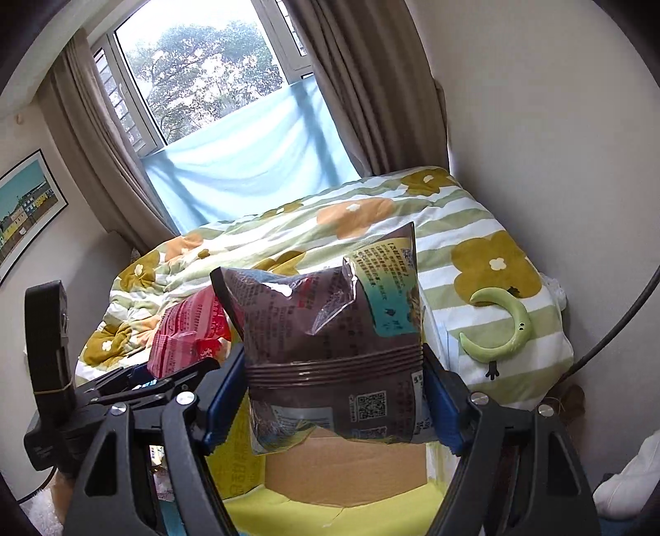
I'd like to know the distance between the spot at pixel [408, 233] and the spot at pixel [269, 103]. Report lengths in cm. A rough figure will do.

138 centimetres

Please compute the straight-line distance between the spot at pixel [287, 226] and the spot at pixel [171, 199]. Report lengths in cm. A rough figure will do.

99 centimetres

Point to a pale green crescent-shaped toy, then give the depth in cm.

[523, 330], 40 centimetres

